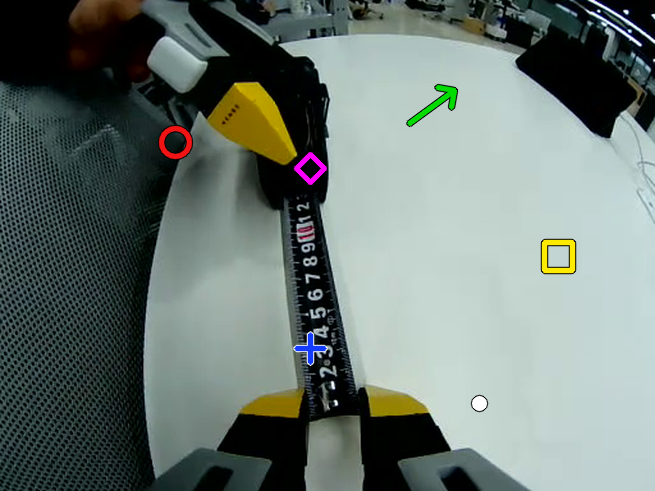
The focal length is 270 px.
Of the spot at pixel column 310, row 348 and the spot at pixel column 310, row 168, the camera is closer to the spot at pixel column 310, row 348.
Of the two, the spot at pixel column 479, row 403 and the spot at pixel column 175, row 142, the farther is the spot at pixel column 175, row 142.
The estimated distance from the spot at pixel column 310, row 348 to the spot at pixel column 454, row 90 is 33 cm.
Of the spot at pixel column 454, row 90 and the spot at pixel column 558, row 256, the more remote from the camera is the spot at pixel column 454, row 90.
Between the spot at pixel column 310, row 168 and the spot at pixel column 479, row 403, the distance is 17 cm.
